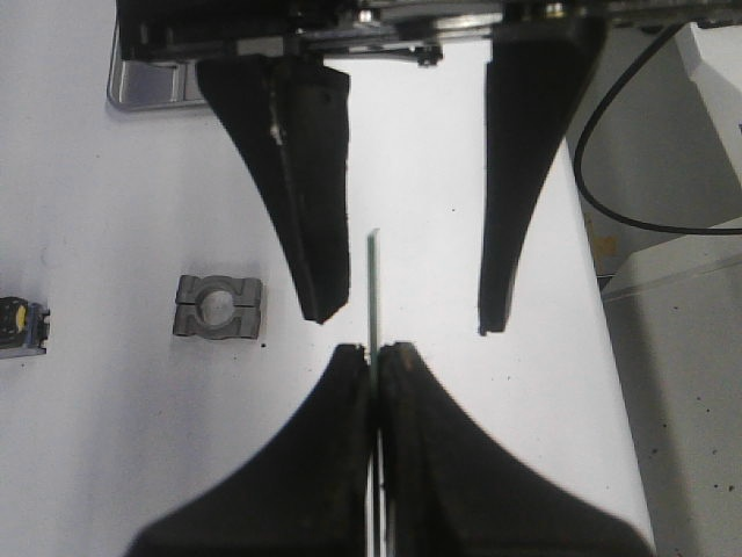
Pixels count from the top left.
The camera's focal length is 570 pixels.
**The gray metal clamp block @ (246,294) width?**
5.3 centimetres.

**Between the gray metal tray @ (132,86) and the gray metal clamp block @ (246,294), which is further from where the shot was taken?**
The gray metal tray.

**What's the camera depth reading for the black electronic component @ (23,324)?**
34.2 centimetres.

